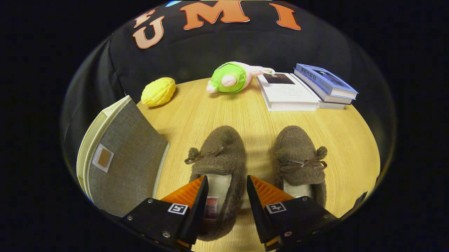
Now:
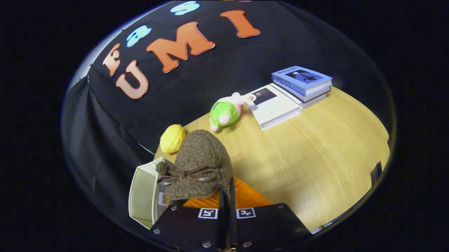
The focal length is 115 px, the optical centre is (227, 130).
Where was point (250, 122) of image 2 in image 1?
[256, 98]
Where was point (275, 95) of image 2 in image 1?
[293, 83]
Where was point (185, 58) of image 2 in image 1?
[212, 22]
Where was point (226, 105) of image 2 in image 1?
[236, 68]
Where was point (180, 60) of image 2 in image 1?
[206, 22]
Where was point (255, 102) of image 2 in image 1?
[269, 80]
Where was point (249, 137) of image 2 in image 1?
[248, 113]
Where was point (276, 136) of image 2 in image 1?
[283, 123]
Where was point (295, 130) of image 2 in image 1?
[306, 124]
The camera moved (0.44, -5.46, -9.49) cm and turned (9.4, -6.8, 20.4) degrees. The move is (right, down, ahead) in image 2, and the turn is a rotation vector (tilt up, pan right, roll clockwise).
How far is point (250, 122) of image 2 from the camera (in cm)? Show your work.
Match in image 1: (256, 98)
Lens distortion: too large to triangulate
Depth ≈ 44.1 cm
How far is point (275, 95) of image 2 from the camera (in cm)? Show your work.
Match in image 1: (293, 83)
Lens distortion: too large to triangulate
Depth ≈ 44.4 cm
